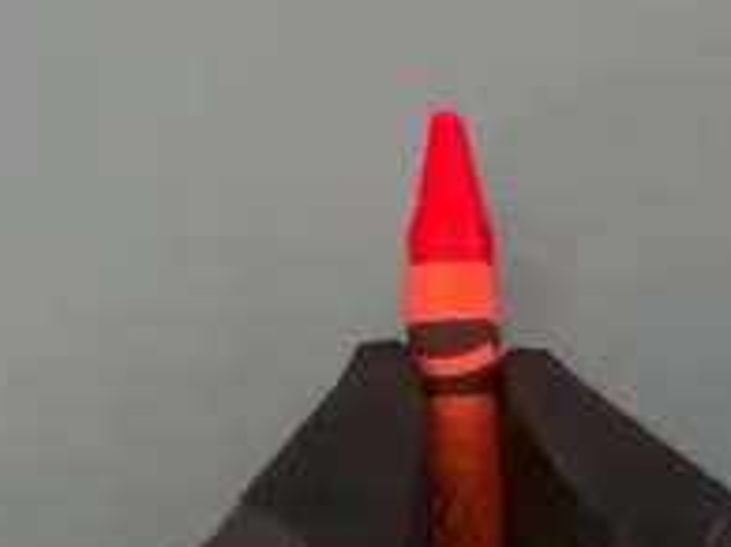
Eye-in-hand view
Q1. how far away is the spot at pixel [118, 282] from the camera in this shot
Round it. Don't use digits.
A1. fourteen centimetres

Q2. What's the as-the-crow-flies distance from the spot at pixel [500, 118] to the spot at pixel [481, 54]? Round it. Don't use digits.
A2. one centimetre

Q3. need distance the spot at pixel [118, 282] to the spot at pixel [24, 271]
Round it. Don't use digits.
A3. one centimetre

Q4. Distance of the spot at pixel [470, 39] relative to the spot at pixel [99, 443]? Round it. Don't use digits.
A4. seven centimetres

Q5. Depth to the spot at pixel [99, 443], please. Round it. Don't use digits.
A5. fourteen centimetres

